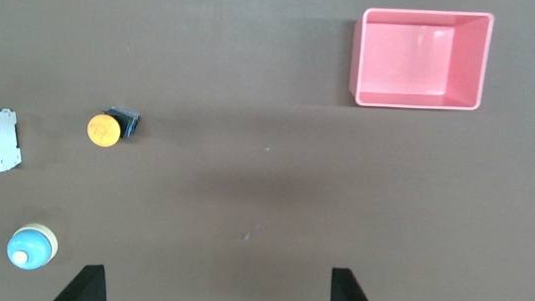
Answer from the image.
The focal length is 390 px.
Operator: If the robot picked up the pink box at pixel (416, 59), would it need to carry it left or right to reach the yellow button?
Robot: left
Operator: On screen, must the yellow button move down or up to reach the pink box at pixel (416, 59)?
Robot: up
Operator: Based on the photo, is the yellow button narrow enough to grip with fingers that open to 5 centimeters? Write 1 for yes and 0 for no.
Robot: 1
